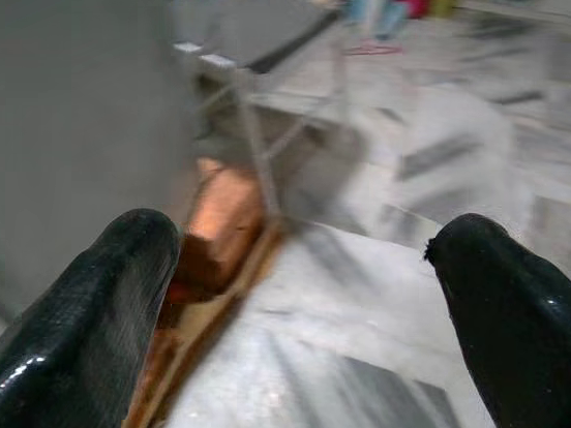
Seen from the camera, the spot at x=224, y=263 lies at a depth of 85.8 cm.
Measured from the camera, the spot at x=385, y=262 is 99.5 cm away.
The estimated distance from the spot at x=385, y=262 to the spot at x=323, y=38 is 52.6 cm.
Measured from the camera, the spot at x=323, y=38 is 95.1 cm away.
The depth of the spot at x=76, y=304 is 6.2 cm.
